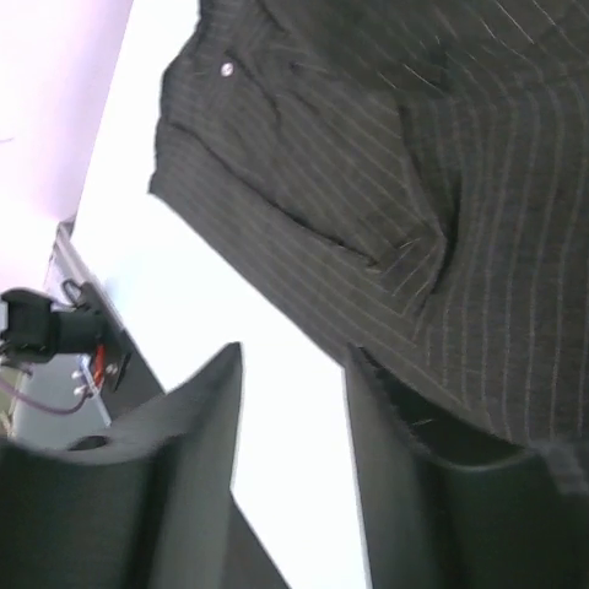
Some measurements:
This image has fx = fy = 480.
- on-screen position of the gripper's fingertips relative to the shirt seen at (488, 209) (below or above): below
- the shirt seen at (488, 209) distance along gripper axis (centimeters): 12.7
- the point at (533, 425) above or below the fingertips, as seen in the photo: below
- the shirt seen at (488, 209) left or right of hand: right
